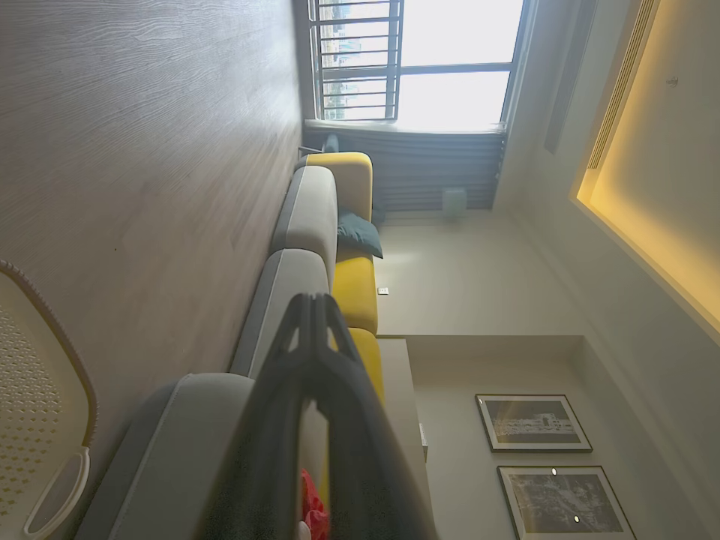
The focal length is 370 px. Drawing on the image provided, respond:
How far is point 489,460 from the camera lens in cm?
233.3

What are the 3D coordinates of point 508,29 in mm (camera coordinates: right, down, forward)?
(1423, -2312, 3547)

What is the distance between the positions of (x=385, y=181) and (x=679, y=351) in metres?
2.74

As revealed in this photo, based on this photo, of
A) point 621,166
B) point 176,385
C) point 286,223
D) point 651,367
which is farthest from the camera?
point 621,166

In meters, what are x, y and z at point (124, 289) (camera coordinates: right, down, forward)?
(-0.514, 0.043, 0.747)

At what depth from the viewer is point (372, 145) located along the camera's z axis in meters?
3.77

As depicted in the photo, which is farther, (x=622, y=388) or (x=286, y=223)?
(x=622, y=388)

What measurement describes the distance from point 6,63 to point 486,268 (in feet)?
11.14

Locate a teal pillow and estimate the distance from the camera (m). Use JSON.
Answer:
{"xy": [360, 232], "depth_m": 2.927}

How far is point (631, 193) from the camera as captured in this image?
3.03m

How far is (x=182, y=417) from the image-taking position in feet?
2.27

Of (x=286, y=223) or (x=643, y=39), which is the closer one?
(x=286, y=223)

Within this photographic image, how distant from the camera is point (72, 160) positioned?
596 millimetres

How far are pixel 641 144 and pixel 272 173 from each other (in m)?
2.84

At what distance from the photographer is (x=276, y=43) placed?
234.3 cm

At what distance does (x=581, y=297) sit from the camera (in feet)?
10.35

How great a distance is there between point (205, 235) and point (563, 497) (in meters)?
2.41

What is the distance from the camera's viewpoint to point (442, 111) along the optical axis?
3.92m
